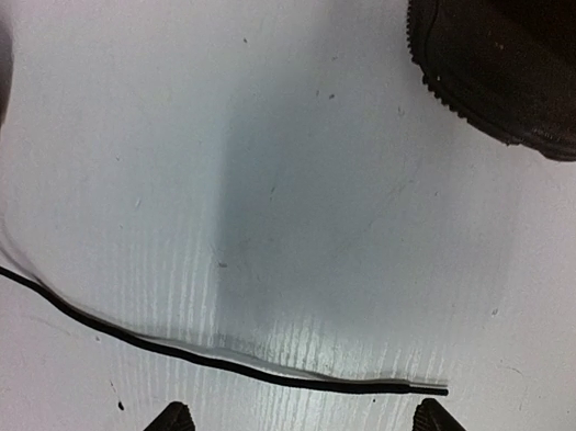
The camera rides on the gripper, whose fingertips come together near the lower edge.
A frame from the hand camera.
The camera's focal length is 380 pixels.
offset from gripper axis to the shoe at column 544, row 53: right 5.7 cm and up 9.4 cm
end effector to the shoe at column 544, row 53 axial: 2.3 cm
